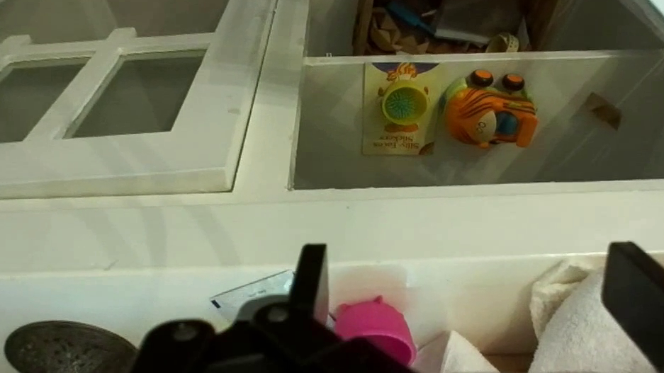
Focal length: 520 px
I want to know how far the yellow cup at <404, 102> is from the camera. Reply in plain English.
The camera sees the yellow cup at <404, 102> at a depth of 0.681 metres.
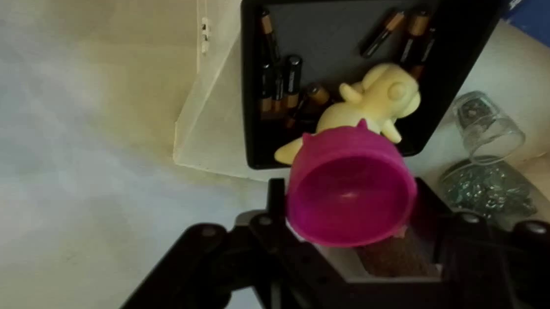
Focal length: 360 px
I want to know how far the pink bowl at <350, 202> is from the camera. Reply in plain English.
The camera sees the pink bowl at <350, 202> at a depth of 0.174 metres.
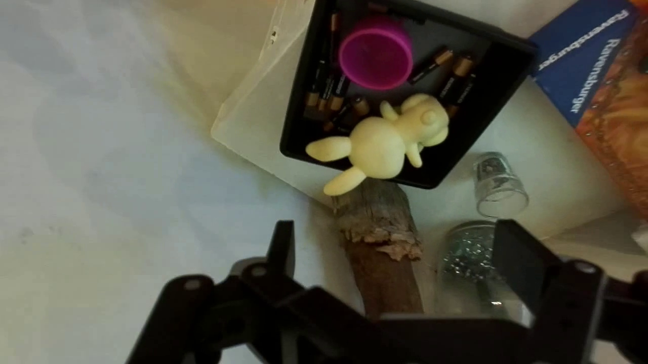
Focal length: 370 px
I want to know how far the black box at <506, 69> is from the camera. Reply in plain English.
The camera sees the black box at <506, 69> at a depth of 0.304 metres.
